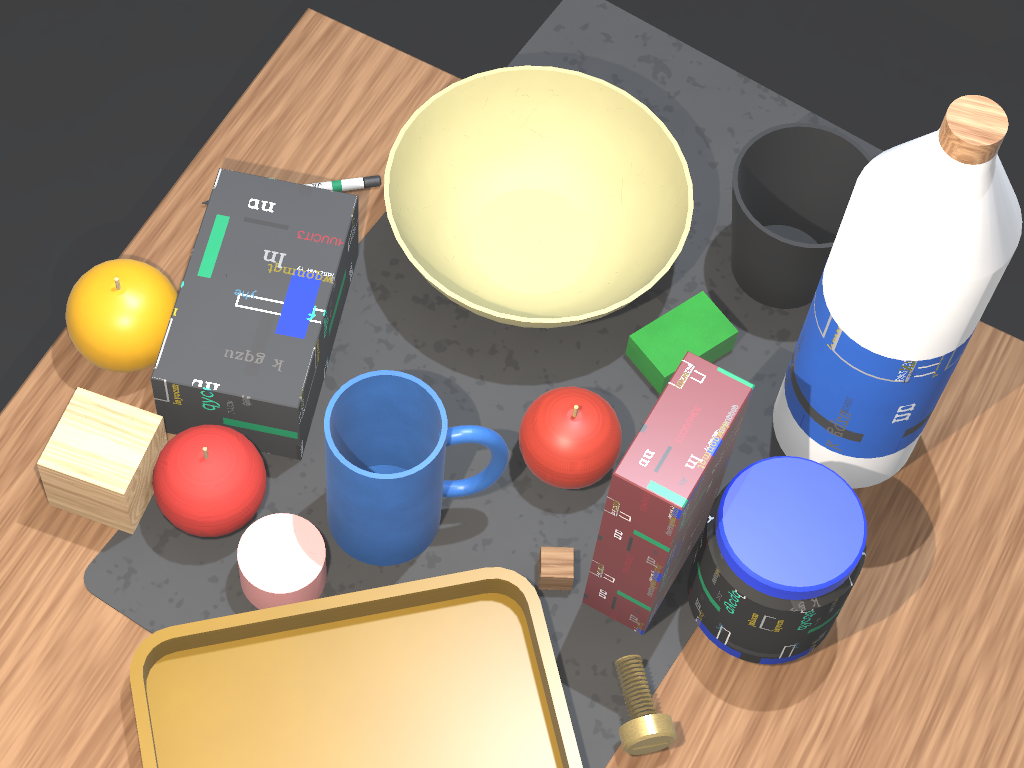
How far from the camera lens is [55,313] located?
77.25 inches

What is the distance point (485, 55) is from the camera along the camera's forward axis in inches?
84.50

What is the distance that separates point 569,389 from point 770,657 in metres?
0.192

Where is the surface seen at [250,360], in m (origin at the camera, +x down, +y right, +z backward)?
(-0.013, -0.150, -1.169)

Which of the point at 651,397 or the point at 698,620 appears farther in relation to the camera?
the point at 651,397

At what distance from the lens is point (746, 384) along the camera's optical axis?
3.494 ft

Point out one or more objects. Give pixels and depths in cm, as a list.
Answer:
- cup (792, 204): 129.7 cm

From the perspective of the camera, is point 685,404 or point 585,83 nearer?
point 685,404

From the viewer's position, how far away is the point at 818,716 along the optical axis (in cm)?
115.7

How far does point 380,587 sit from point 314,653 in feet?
0.173

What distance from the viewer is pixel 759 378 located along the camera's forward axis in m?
1.261

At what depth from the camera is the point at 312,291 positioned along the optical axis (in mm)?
1194

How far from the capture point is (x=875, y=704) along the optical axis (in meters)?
1.163

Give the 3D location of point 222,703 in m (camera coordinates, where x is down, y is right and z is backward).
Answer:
(0.178, -0.161, -1.134)

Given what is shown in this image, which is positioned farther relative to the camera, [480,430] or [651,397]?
[651,397]

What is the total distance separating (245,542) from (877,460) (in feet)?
1.215

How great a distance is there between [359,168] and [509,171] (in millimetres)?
97

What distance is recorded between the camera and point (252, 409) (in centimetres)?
116.9
